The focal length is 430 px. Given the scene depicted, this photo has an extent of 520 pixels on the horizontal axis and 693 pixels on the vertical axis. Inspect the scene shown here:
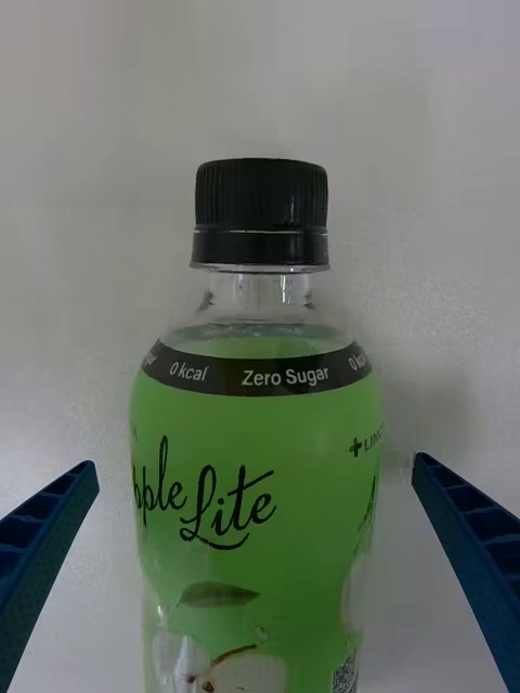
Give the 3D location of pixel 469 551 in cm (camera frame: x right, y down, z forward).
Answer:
(5.0, 4.8, 9.9)

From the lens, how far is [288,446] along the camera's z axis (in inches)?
3.17

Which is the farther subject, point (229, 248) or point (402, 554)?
point (402, 554)

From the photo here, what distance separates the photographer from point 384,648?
0.541ft

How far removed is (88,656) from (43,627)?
0.074 feet

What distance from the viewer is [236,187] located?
0.086m

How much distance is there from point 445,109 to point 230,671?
15.3 centimetres

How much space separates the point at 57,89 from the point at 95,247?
0.046 m

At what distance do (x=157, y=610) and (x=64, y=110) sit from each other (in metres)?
0.139

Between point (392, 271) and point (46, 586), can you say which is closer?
point (46, 586)

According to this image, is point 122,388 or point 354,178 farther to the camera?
point 122,388

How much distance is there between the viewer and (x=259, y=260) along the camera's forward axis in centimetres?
8.8

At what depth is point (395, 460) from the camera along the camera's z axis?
0.144 meters

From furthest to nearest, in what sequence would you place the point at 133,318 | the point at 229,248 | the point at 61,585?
the point at 61,585
the point at 133,318
the point at 229,248

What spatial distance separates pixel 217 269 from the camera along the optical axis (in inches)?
3.61

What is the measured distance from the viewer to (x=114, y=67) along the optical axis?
12.2 centimetres

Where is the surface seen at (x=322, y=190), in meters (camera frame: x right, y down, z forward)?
(0.014, -0.034, 0.091)

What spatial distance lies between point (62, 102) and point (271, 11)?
65 mm

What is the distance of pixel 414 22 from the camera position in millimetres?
114

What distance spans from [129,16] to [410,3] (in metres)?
0.077

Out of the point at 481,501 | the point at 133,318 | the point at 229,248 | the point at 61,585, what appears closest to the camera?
the point at 229,248

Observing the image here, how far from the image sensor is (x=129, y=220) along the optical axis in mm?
132

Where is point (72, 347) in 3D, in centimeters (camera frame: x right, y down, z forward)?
(-6.3, -0.1, 14.3)
